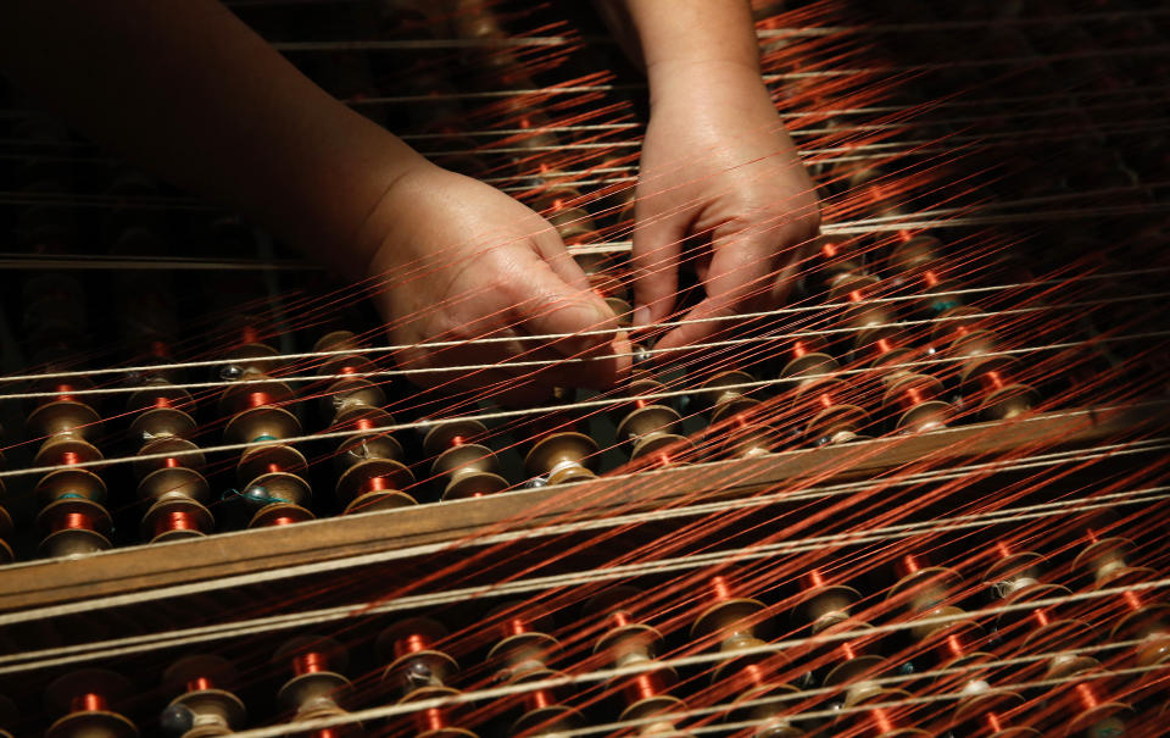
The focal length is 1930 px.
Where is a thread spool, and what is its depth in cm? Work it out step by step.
Pixel: (731, 627)
Edge pixels: (720, 575), (739, 671)
Size in the image = sqrt((739 - 720)**2 + (671 - 575)**2) = 98 px
Real size ~ 5.0 cm
Distance from the camera = focal length * real size / size in the image = 1930 * 5.0 / 98 = 98.5 cm
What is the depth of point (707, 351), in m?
1.076
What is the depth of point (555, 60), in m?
1.269
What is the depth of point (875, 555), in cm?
101.3
